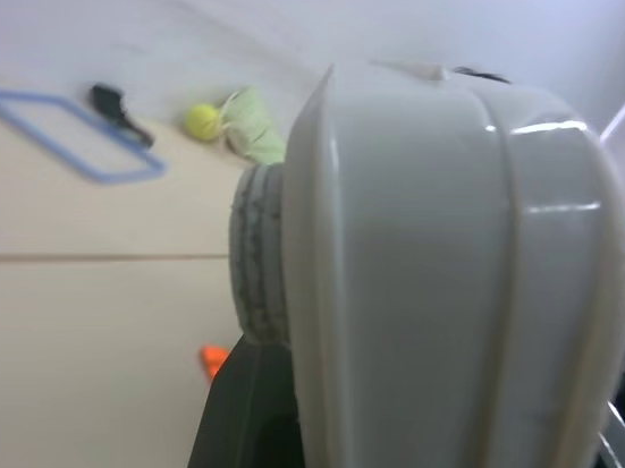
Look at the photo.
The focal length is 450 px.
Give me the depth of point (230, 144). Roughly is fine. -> 69 cm
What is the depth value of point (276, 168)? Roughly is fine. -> 6 cm
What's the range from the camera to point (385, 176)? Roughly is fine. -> 5 cm
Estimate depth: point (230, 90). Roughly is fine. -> 81 cm
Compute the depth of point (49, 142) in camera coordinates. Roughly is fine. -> 44 cm
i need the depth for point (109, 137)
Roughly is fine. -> 51 cm
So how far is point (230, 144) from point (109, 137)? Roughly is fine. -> 21 cm
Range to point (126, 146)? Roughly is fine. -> 52 cm
